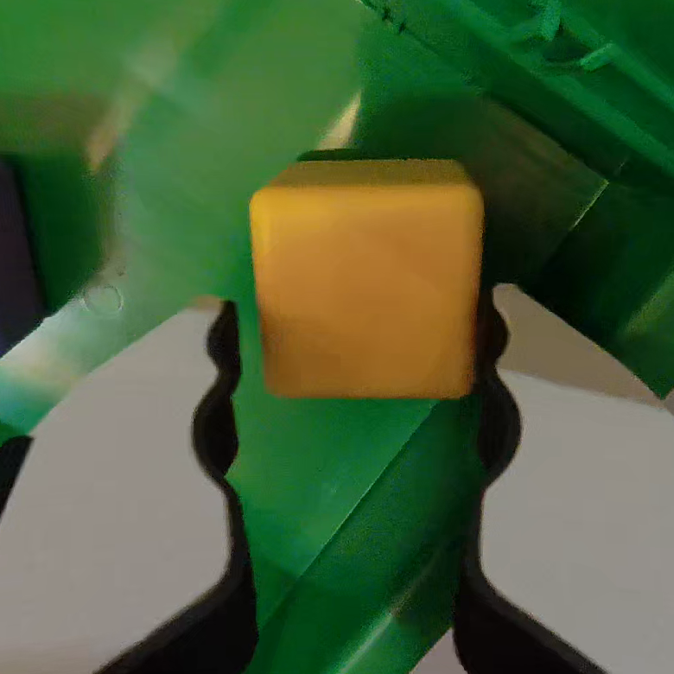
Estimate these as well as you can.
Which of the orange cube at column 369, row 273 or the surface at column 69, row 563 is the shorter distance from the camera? the surface at column 69, row 563
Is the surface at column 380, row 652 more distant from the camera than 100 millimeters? yep
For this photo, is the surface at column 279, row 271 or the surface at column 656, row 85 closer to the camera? the surface at column 656, row 85
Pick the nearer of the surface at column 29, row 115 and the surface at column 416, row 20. the surface at column 416, row 20
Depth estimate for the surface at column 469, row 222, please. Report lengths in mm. 122 millimeters
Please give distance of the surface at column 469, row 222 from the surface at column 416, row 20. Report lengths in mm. 45 millimeters
